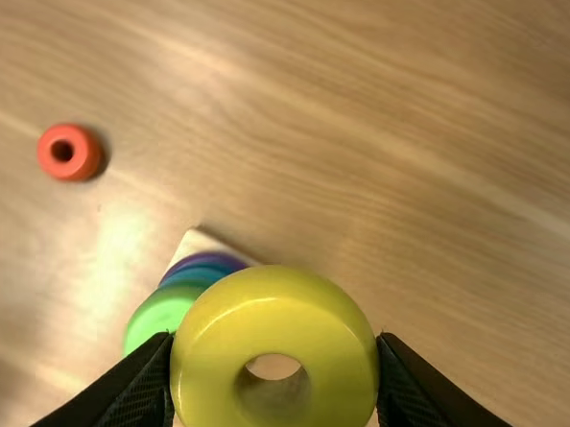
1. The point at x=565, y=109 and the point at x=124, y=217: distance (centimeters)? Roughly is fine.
36 cm.
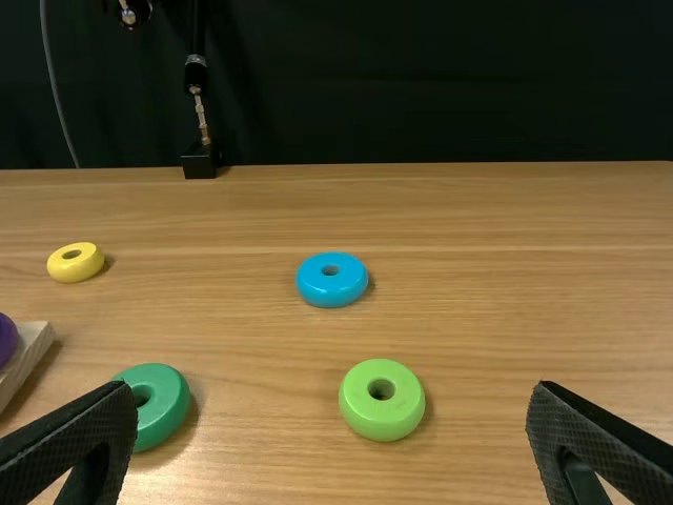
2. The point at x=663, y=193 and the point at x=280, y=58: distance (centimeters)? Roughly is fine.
56 cm.
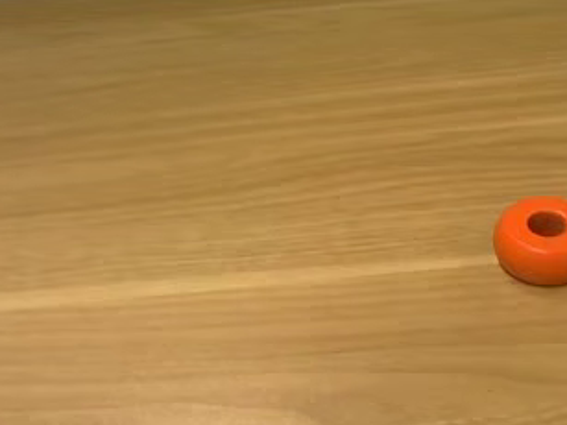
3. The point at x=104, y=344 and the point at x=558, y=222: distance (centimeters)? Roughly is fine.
19 cm.
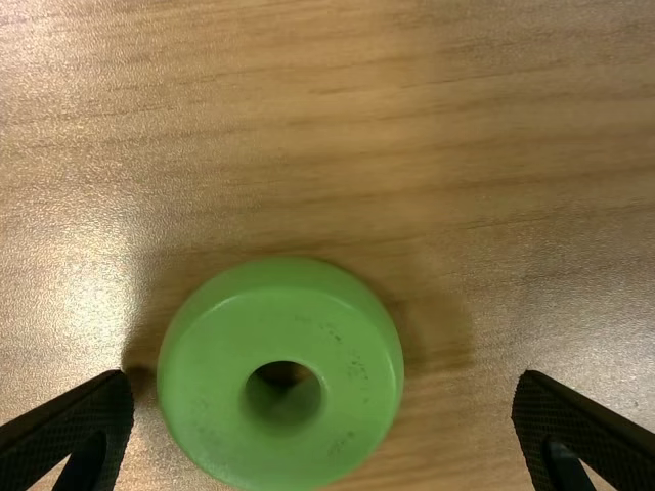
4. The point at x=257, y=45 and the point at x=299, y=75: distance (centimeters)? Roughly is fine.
1 cm.
